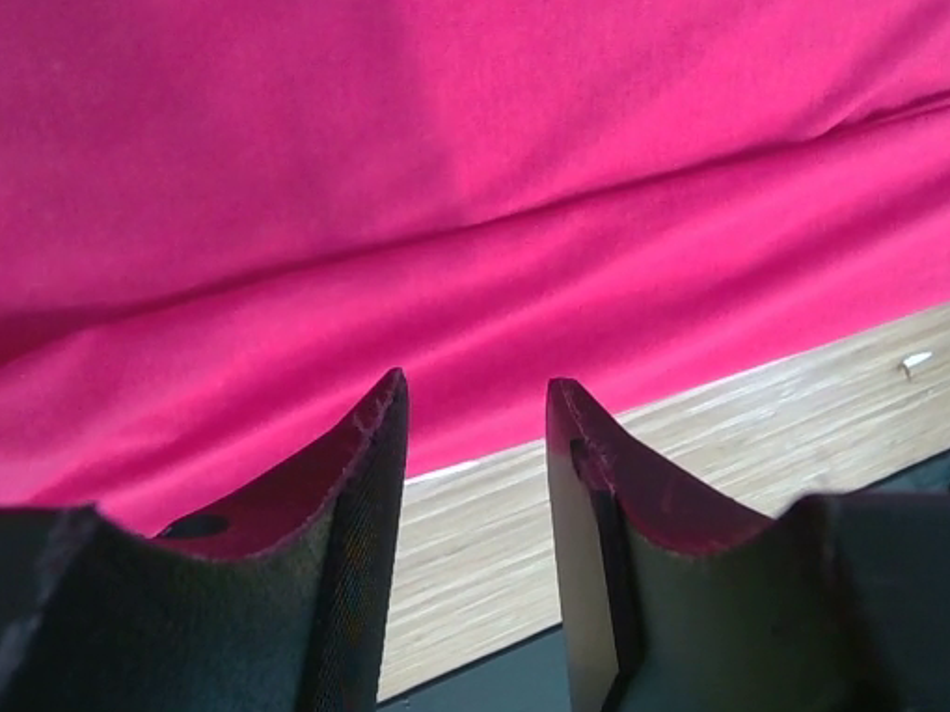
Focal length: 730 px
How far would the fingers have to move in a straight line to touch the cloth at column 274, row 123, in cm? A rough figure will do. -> 7 cm
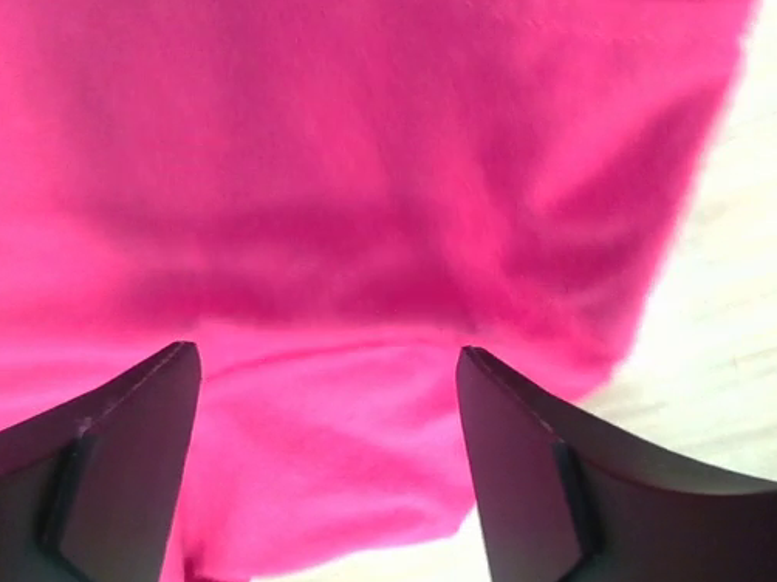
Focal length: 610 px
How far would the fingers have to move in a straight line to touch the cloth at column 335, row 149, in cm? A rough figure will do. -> 5 cm
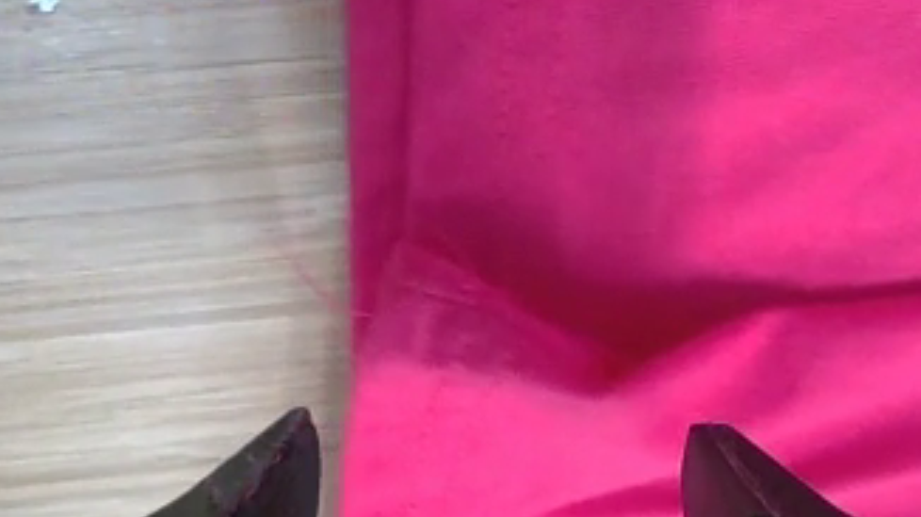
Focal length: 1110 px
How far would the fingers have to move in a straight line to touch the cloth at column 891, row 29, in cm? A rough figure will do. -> 8 cm
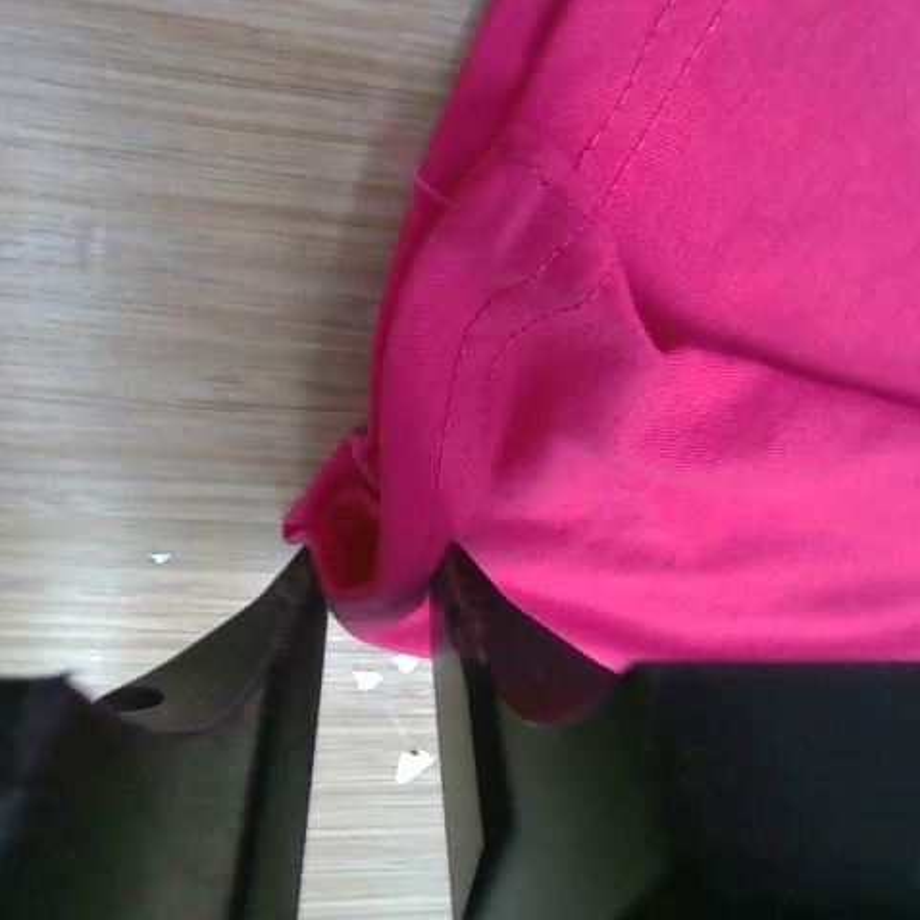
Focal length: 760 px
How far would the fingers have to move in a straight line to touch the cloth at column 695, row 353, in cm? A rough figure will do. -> 7 cm
